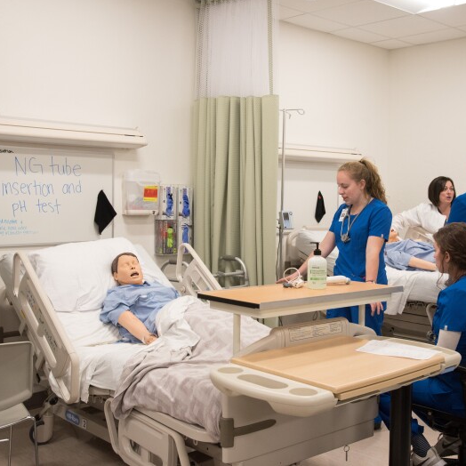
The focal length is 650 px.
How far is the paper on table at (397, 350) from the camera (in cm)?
232.2
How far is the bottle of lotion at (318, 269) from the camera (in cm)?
247.9
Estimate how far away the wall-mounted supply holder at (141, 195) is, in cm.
440.2
